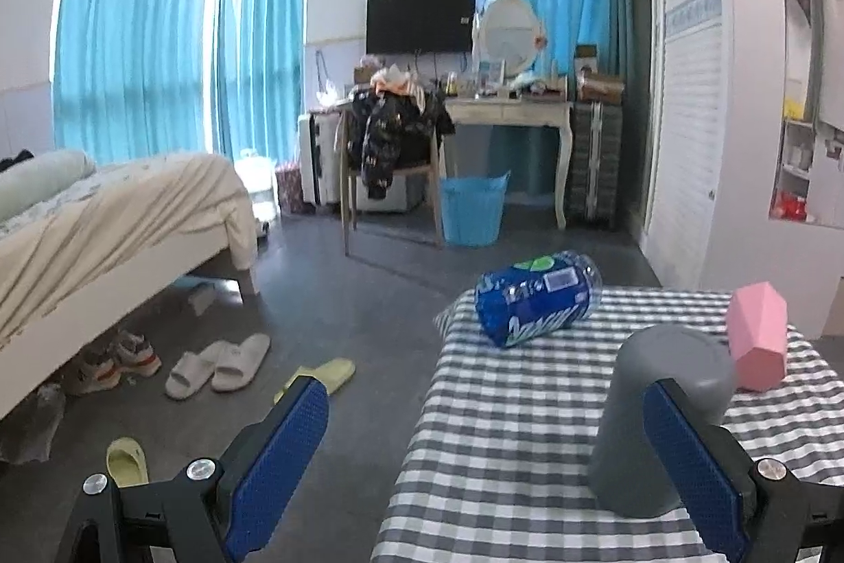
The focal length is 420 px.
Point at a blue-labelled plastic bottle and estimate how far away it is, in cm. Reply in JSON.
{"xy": [538, 297], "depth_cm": 36.6}
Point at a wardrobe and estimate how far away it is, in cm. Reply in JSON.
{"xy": [720, 71], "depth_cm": 103.8}
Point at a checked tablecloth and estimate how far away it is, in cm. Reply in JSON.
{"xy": [535, 517], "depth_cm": 21.4}
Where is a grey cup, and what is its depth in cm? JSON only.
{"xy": [630, 432], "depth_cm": 19.5}
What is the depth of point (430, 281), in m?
1.680
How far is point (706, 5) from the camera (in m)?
1.092
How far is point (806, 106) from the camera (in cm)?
96.2
